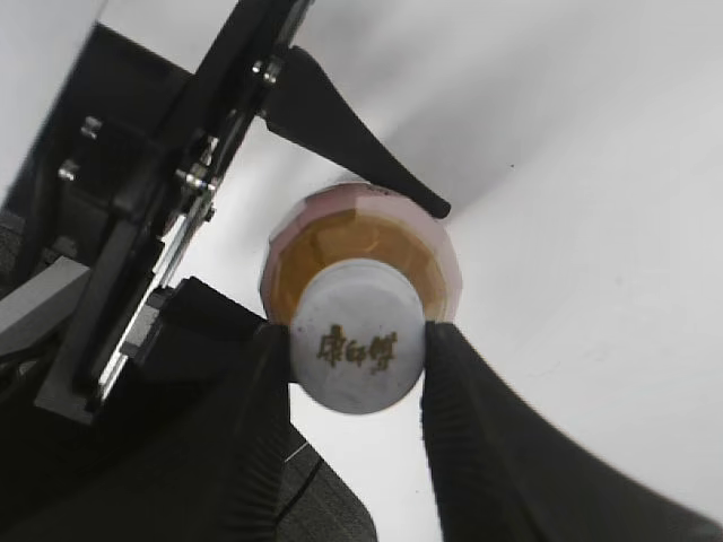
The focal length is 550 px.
Query: What depth would a depth sensor at the camera report for the bottle seen at <363, 268>?
Result: 11.0cm
Query: Estimate the real-world distance between the bottle seen at <363, 268> and the white cap seen at <357, 324>.
Result: 1.2cm
Query: What's the actual width across the white cap seen at <357, 324>?
Result: 2.6cm
